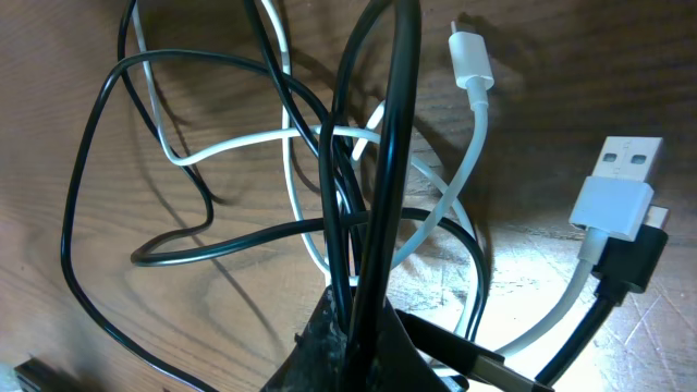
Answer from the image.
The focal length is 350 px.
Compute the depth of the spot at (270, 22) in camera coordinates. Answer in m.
Relative to the camera, the spot at (270, 22) sits at a depth of 0.140 m.
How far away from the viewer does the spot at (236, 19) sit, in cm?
The depth of the spot at (236, 19) is 14.8 cm.
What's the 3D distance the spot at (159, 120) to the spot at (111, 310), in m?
The vector from the spot at (159, 120) to the spot at (111, 310) has a length of 0.204 m.
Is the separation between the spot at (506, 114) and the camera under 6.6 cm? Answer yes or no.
no
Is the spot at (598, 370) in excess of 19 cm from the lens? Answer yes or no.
no
